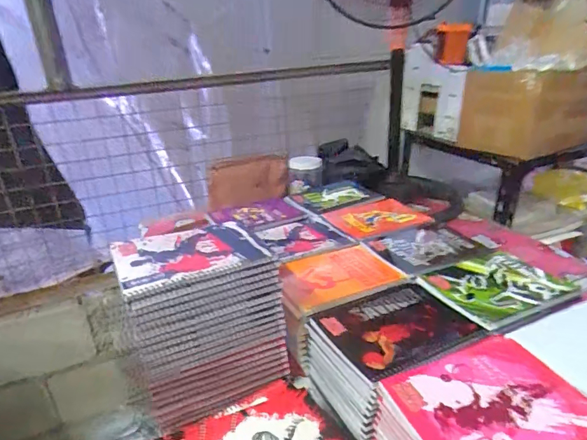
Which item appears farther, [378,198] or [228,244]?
[378,198]

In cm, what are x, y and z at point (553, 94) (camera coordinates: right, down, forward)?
(61.3, -29.5, 104.3)

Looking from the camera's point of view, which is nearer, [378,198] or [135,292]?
[135,292]

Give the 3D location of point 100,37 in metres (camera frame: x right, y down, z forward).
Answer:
(-0.865, -0.814, 1.929)

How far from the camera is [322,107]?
1411 mm

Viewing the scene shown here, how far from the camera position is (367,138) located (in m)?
1.53

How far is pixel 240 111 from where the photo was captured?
51.24 inches

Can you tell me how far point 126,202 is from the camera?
1.25 meters

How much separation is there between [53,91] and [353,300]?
918mm

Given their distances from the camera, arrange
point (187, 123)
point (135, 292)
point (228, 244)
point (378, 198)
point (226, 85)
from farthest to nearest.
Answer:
point (187, 123), point (226, 85), point (378, 198), point (228, 244), point (135, 292)

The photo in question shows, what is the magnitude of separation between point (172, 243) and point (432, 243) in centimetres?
48.5

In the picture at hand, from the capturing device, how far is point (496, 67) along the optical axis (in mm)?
1067

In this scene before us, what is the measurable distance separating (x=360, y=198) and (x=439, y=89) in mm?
501

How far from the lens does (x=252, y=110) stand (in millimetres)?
1314

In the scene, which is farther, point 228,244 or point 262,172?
point 262,172

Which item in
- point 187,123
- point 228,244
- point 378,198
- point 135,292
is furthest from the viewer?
point 187,123

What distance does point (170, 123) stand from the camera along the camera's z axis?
1360 mm

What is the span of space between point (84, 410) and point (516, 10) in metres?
1.71

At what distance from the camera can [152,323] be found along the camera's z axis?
525mm

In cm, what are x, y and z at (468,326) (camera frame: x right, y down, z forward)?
(24.1, 14.7, 58.7)

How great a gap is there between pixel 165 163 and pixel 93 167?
8.30 inches

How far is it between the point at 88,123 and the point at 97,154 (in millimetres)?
87

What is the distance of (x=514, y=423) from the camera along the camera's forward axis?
43.8 centimetres
